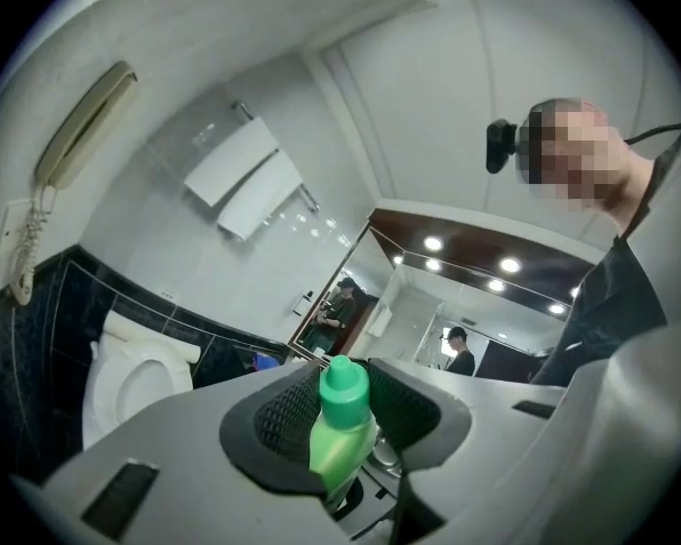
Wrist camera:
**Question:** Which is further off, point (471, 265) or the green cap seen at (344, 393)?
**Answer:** Point (471, 265), it's more distant.

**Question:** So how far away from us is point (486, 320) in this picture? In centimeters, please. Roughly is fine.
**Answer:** Close to 180 centimeters.

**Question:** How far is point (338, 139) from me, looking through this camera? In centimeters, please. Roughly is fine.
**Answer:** The camera is 86 centimeters from point (338, 139).

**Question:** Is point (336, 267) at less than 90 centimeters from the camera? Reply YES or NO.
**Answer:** NO

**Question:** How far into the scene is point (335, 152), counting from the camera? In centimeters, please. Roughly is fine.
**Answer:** It's roughly 88 centimeters from the lens.

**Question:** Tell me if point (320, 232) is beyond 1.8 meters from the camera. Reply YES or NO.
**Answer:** NO

